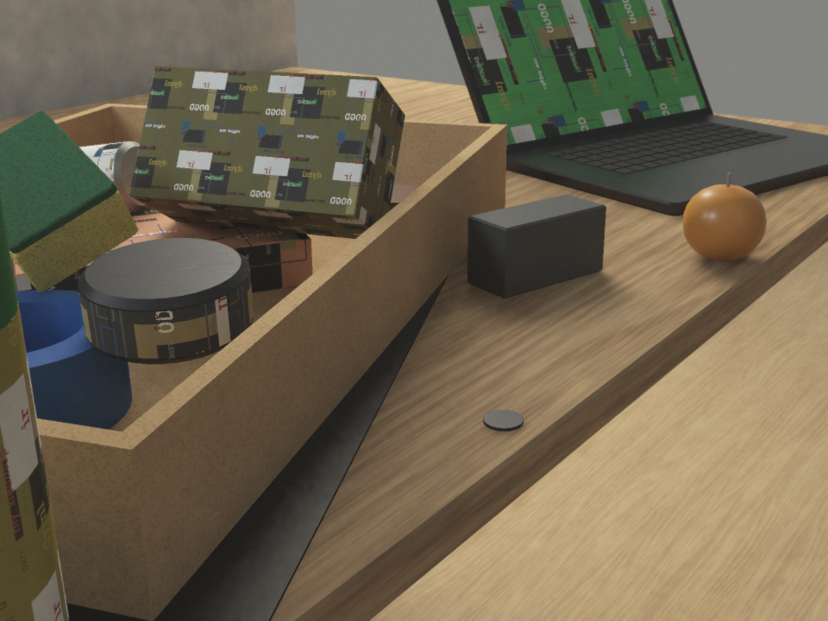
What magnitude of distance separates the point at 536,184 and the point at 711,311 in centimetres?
33.7

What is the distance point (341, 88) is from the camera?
0.68m

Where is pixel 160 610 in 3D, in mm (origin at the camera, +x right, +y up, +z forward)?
(-99, -117, 404)

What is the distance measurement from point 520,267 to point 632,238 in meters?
0.17

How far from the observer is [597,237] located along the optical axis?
760 millimetres

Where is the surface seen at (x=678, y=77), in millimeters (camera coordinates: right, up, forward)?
(319, 282, 1253)

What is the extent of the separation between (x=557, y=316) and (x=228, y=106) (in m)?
0.26

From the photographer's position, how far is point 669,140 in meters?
1.14

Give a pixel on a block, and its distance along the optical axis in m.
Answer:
[535,244], 0.724 m

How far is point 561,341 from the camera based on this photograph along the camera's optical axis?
65.3cm

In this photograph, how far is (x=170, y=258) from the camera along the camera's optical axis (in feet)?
1.74

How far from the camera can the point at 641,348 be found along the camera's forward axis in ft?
2.10

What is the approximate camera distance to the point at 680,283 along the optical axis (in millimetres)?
749

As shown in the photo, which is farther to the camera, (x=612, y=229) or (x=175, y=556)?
(x=612, y=229)

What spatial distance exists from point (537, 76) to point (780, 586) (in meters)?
1.22

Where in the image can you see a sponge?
(56, 203)

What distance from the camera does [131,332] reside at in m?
0.49

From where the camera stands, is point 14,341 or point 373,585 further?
point 373,585

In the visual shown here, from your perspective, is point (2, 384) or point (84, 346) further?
point (84, 346)
